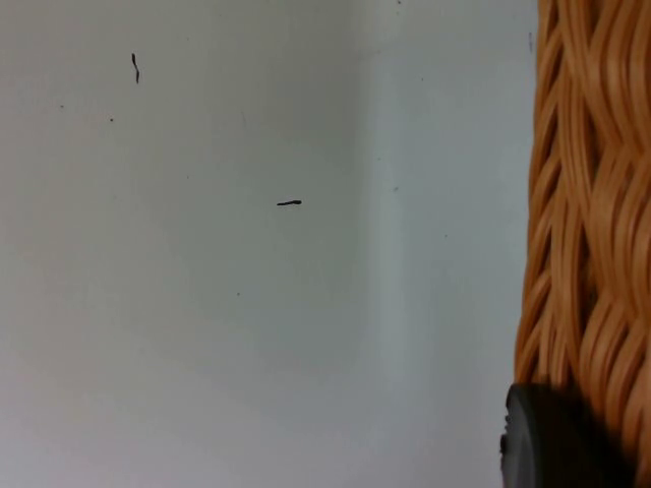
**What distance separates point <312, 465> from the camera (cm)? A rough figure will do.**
38cm

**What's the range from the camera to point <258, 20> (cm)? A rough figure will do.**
32cm

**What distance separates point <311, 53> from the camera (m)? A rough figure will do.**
0.34m

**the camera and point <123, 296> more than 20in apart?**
no

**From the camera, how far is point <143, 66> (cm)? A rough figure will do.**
30cm

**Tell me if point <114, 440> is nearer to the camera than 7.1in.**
no

